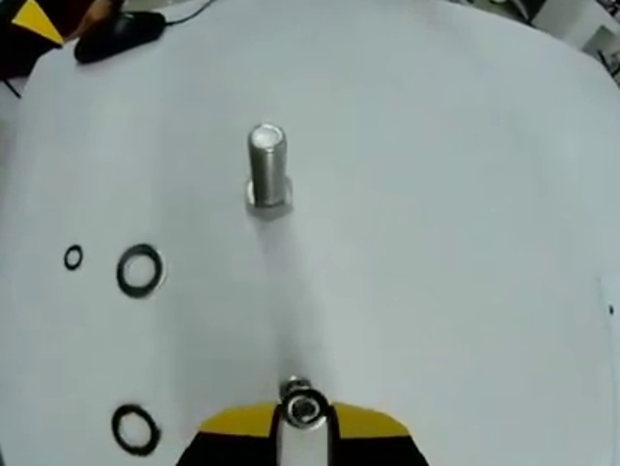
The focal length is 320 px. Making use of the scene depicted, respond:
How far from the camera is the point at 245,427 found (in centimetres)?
7.9

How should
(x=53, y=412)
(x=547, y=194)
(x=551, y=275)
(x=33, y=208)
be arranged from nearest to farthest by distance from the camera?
(x=53, y=412)
(x=33, y=208)
(x=551, y=275)
(x=547, y=194)

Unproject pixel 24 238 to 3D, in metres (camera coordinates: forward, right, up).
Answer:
(0.180, -0.228, 0.004)

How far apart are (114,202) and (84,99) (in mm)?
139

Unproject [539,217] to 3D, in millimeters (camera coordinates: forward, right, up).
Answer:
(234, 208, 20)

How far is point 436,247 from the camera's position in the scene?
21.0cm

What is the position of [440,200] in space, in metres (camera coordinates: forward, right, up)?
(0.224, 0.097, 0.026)

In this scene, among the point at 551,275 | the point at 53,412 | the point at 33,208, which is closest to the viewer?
the point at 53,412

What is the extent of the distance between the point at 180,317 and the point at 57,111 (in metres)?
0.25

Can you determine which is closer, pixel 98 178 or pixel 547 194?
pixel 98 178

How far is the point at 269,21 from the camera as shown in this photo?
0.950 feet

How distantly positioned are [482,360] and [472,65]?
31.8 cm

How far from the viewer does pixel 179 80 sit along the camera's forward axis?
0.25 metres

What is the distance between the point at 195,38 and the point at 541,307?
1.323 feet

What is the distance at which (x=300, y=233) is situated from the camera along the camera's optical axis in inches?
7.98

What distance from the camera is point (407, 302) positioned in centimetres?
19.3

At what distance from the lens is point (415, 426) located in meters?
0.16

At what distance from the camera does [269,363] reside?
171 mm

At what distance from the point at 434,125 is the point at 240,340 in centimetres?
23.0

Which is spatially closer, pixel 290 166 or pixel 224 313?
pixel 224 313

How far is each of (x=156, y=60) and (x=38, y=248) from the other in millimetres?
205

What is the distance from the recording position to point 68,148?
0.21 m
